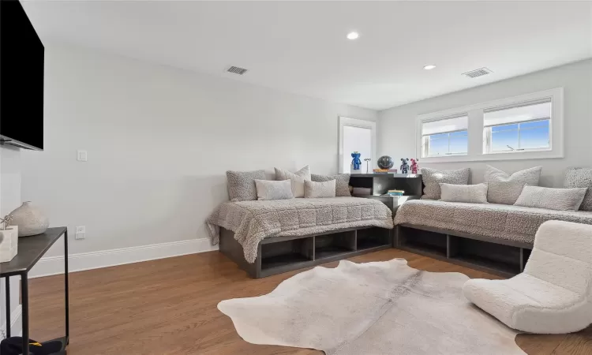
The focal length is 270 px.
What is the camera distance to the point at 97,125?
2824 mm

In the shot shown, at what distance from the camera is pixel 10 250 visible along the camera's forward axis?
0.96m

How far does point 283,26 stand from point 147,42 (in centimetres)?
139

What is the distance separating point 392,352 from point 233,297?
1.23 metres

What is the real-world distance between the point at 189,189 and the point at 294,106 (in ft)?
6.60

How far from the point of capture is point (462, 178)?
384 centimetres

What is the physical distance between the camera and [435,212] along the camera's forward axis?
3.27m

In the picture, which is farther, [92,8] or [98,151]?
[98,151]

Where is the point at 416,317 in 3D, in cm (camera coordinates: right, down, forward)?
(80, 94, 180)

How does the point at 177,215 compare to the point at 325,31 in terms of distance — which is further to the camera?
the point at 177,215

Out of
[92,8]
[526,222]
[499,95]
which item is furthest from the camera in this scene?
[499,95]

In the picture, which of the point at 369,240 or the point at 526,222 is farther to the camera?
the point at 369,240

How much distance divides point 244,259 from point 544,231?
256 centimetres

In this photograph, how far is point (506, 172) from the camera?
359cm

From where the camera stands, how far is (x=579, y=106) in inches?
117

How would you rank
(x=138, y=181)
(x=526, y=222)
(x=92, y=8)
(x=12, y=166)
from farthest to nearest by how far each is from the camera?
(x=138, y=181) → (x=526, y=222) → (x=92, y=8) → (x=12, y=166)

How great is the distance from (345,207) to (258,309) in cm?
168

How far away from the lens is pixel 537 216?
97.3 inches

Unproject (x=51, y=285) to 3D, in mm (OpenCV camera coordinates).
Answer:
(-2114, 939, 2338)

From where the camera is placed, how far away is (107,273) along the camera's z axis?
2650mm

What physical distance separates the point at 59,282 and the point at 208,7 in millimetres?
2705

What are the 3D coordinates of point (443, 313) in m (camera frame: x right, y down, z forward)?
(1.02, 0.94, 1.86)

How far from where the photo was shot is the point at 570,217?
7.79 ft
